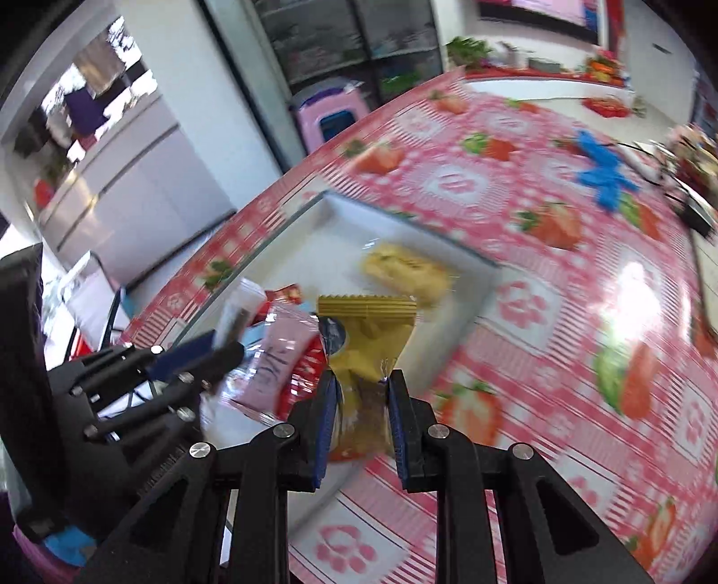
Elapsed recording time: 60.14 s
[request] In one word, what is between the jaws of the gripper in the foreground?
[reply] Packet
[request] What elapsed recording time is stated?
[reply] 60.14 s
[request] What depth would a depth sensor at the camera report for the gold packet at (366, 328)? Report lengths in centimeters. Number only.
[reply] 11.2
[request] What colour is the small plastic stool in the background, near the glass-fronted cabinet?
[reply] Pink and purple
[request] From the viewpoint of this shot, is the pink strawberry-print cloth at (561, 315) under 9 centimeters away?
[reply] No.
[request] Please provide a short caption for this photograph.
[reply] Robot gripper above a table with snacks
